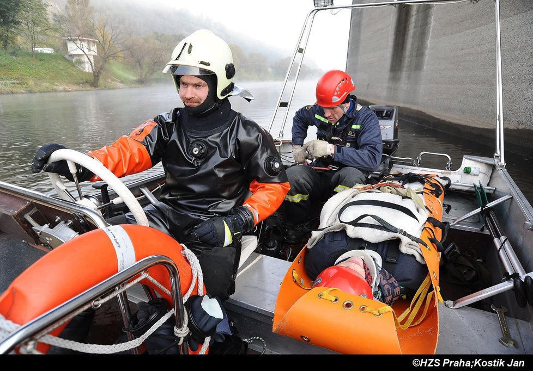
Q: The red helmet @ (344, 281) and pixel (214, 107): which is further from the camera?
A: pixel (214, 107)
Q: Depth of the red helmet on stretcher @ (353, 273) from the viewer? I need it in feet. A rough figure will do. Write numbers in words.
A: four feet
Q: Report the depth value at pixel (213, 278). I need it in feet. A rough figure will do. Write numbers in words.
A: five feet
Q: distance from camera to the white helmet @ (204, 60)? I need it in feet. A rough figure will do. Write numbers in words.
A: five feet
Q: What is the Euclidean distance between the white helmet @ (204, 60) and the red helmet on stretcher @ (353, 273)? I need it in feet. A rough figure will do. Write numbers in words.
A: four feet
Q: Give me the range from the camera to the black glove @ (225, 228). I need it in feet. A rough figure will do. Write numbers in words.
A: five feet
